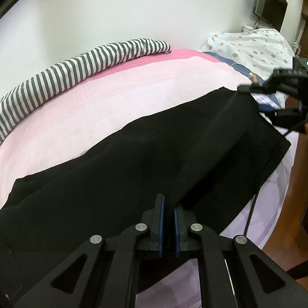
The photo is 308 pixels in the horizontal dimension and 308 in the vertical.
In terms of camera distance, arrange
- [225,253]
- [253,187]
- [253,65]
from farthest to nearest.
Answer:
[253,65] > [253,187] > [225,253]

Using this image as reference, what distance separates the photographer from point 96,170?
0.552 feet

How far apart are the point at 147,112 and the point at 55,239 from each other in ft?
0.897

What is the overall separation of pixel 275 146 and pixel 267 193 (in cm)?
8.9

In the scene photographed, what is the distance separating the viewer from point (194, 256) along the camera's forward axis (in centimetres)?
6.2

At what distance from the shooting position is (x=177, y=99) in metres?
0.325

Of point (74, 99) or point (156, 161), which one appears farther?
point (74, 99)

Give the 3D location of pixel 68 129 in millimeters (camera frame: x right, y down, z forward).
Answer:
(-180, -51, 267)

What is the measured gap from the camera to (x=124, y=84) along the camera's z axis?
35.0 cm

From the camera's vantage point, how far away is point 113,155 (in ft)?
0.588

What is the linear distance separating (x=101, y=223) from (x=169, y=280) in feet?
0.325

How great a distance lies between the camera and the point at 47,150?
24.0cm

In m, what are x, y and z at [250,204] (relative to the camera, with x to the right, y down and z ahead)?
(0.125, 0.066, 0.155)

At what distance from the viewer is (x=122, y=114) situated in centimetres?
29.0

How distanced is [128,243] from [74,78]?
0.432m

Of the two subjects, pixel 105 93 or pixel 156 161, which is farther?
pixel 105 93

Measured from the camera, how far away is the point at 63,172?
0.596ft
